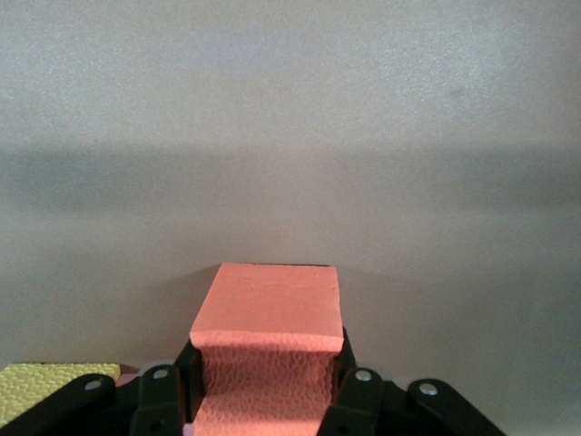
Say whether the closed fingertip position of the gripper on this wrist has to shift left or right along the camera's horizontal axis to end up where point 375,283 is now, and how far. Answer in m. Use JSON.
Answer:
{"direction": "right", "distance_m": 0.054}

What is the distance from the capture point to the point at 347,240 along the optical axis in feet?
0.60

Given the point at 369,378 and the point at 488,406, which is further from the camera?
the point at 488,406

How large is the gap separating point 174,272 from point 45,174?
0.251 feet

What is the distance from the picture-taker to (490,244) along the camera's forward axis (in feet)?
0.61

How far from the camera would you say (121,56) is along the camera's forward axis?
0.15 metres

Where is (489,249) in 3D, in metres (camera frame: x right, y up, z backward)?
(0.105, -0.015, -0.187)

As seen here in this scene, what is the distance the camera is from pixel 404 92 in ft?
0.54

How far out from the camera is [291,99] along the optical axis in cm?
16.2

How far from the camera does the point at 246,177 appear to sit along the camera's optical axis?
0.562ft

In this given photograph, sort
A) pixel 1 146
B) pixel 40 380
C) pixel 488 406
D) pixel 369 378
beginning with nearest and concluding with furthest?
pixel 369 378
pixel 1 146
pixel 40 380
pixel 488 406

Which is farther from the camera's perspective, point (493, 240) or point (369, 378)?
point (493, 240)

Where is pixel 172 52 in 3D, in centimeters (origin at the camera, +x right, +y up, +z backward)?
(-5.4, 7.5, -15.5)

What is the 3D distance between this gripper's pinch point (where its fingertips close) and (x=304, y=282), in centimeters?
3.7

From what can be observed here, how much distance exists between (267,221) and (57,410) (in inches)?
4.33

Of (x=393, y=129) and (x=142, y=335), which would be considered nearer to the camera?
(x=393, y=129)

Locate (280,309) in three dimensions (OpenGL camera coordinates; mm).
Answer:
(-6, -37, -149)

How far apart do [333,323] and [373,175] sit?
0.07 meters

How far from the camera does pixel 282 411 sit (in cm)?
14.4

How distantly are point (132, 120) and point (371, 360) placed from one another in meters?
0.18

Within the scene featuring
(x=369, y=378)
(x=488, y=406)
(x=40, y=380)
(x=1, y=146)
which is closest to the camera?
(x=369, y=378)

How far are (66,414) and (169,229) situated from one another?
96 millimetres

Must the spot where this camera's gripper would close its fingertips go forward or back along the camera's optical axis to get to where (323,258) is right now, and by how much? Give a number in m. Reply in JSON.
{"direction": "forward", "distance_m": 0.020}

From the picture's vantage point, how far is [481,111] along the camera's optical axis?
0.550ft

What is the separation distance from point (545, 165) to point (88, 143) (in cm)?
22.4

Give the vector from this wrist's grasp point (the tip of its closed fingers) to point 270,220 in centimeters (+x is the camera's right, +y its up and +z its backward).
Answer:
(-0.1, 6.3, -1.3)

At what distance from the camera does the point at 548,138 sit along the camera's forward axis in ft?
0.57
